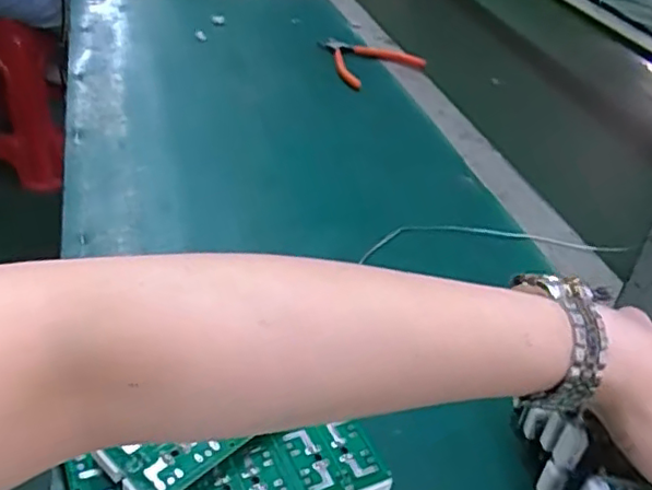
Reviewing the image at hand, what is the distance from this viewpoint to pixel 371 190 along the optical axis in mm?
628

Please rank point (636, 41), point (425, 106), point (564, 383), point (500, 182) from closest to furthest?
1. point (564, 383)
2. point (500, 182)
3. point (425, 106)
4. point (636, 41)

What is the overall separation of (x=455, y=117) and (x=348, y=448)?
19.69 inches

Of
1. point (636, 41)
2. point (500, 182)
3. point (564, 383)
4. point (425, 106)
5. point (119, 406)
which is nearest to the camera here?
point (119, 406)

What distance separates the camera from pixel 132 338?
20.8cm

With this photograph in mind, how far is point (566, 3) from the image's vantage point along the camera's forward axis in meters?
1.18

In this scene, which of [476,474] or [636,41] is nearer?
[476,474]

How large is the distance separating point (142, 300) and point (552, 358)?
0.496ft

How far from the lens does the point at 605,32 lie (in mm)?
1140

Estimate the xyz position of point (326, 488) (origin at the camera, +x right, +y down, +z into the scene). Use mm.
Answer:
(0, 130, 350)

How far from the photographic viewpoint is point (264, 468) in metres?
0.36

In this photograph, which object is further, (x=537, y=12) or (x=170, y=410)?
(x=537, y=12)

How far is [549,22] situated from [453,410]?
0.98 metres

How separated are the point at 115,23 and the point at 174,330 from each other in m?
0.77

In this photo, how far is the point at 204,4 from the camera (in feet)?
3.29

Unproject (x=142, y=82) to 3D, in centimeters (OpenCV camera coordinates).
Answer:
(-21.1, -18.6, 75.3)

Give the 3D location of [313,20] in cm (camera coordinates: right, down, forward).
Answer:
(-1.7, -32.4, 94.8)

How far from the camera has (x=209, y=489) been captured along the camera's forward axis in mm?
340

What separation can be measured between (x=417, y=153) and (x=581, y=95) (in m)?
0.69

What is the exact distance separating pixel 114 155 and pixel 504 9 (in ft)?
2.99

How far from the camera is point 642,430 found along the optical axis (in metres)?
0.27

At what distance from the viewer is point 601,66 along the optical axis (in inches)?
45.90
